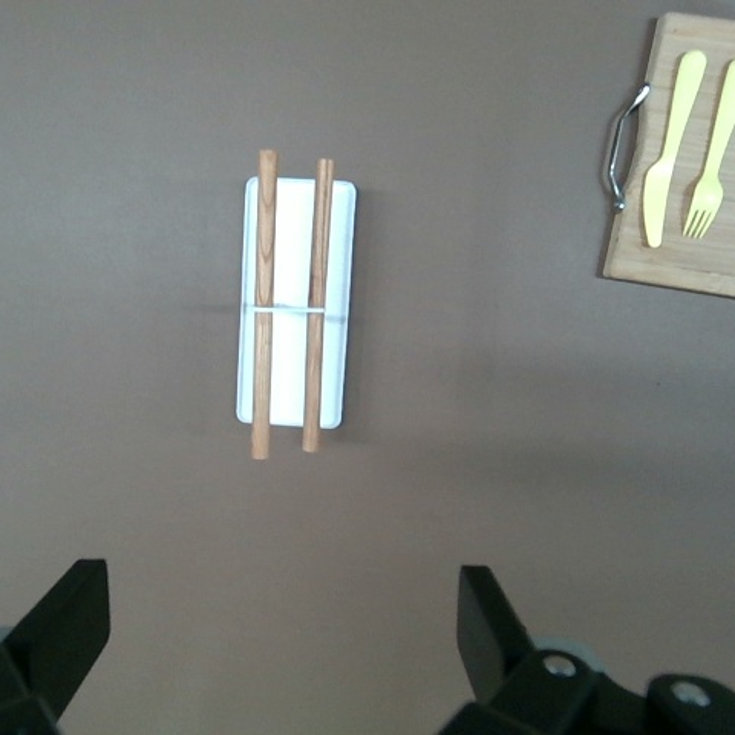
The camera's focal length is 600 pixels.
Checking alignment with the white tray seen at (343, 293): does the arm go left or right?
right

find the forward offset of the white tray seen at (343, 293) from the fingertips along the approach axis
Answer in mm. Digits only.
423

